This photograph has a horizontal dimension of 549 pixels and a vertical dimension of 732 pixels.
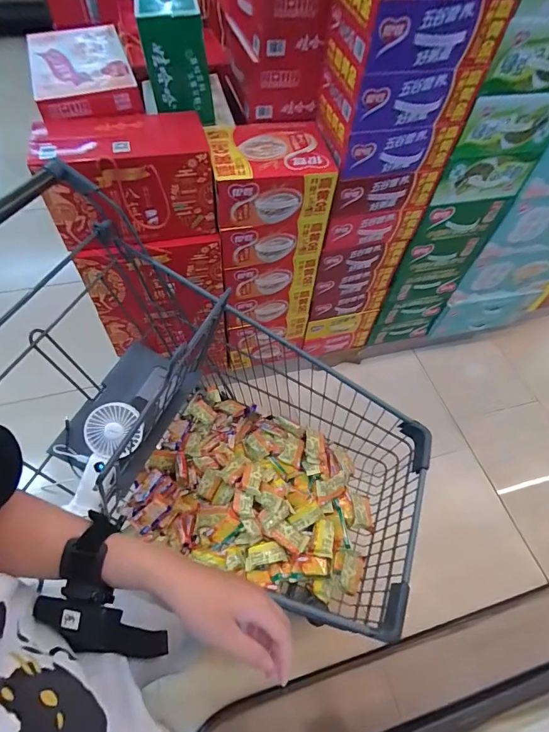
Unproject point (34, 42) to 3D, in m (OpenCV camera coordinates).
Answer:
(-0.581, -0.784, 0.927)

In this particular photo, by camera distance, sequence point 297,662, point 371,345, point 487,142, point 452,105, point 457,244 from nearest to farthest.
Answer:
1. point 452,105
2. point 487,142
3. point 297,662
4. point 457,244
5. point 371,345

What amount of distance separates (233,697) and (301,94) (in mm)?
1529

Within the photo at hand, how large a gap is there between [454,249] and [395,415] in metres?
0.738

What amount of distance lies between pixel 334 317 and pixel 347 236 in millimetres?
348

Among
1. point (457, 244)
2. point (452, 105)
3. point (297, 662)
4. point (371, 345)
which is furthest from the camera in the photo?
point (371, 345)

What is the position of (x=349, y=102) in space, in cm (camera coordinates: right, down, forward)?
(16.1, -56.2, 81.7)

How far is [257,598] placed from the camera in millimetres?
340

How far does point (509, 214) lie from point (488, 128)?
1.080 ft

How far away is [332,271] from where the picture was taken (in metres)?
1.153

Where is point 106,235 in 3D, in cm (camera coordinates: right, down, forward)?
(-30.3, -23.5, 69.1)

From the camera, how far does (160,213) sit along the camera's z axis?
33.42 inches

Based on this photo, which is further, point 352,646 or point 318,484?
point 352,646

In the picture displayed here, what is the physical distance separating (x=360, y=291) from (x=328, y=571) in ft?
2.767

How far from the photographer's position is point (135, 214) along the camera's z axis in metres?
0.834

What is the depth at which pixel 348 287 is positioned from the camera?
122.8 centimetres

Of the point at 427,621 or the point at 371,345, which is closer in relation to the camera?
the point at 427,621

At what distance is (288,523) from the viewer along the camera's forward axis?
0.789 metres

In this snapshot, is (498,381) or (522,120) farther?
(498,381)

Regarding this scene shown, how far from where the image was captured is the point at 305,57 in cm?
87.5

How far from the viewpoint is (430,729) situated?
1.549 feet

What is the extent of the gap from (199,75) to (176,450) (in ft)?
2.760

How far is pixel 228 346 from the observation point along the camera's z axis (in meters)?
1.314
